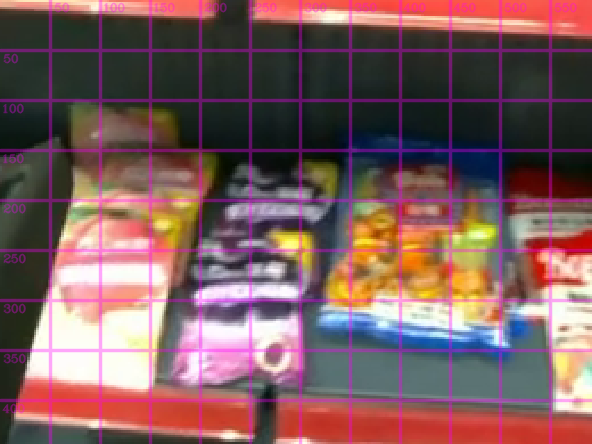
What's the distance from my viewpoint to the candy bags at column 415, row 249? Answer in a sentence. The camera depth at the candy bags at column 415, row 249 is 67.3cm.
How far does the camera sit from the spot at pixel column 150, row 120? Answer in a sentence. The spot at pixel column 150, row 120 is at a depth of 79.6cm.
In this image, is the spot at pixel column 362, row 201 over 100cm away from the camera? No.
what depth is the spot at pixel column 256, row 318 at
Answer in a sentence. The depth of the spot at pixel column 256, row 318 is 64.4cm.
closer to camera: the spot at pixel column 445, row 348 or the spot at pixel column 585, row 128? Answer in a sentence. In this photo, of the spot at pixel column 445, row 348 and the spot at pixel column 585, row 128, the one closer to the camera is the spot at pixel column 445, row 348.
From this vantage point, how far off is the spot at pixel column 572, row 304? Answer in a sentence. The range from the camera to the spot at pixel column 572, row 304 is 63.6cm.
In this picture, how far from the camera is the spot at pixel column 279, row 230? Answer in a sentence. The estimated depth of the spot at pixel column 279, row 230 from the camera is 70.8cm.
